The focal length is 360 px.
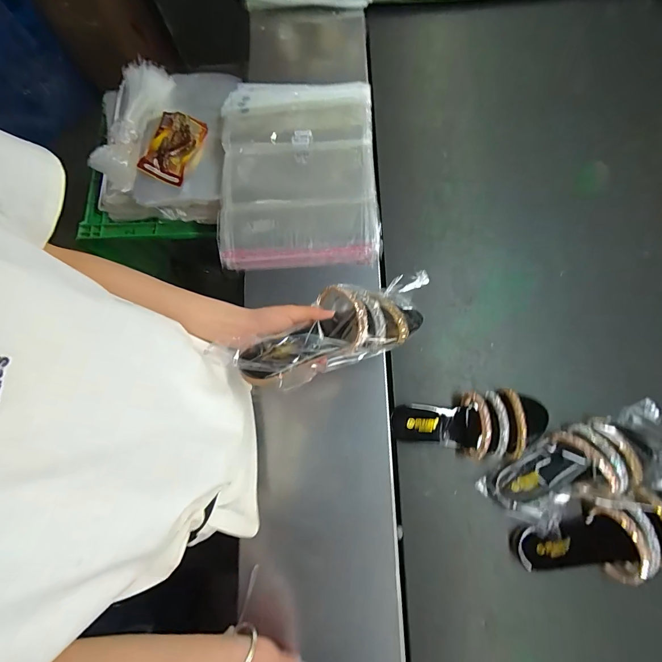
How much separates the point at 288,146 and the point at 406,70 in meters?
0.425

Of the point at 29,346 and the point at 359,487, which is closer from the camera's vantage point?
the point at 29,346

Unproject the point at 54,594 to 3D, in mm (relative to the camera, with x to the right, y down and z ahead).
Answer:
(-145, 138, 187)

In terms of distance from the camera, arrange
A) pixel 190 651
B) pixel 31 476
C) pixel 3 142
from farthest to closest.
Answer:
pixel 190 651 > pixel 3 142 > pixel 31 476

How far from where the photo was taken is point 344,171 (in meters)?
0.648

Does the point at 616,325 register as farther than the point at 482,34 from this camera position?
No

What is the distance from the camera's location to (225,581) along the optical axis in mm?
1321

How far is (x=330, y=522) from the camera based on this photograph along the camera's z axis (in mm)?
577

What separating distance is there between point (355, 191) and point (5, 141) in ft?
1.562

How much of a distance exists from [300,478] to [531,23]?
1.051 m

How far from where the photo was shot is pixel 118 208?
746 millimetres

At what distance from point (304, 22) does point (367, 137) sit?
1.294ft

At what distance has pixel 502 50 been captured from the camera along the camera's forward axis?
2.612ft

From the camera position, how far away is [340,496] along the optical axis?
0.607 metres

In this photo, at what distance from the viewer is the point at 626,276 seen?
638 millimetres

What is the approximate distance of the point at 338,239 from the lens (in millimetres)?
618

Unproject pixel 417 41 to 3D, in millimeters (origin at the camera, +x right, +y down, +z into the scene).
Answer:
(192, -648, 796)

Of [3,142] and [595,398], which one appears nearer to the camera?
[3,142]

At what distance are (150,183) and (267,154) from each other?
25.3 centimetres

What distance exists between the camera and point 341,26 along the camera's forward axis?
30.71 inches

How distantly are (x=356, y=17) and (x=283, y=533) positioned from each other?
102.5 centimetres

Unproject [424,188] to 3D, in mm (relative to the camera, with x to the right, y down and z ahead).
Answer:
(181, -277, 692)

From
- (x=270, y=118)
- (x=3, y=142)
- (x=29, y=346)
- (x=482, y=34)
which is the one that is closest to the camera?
(x=29, y=346)
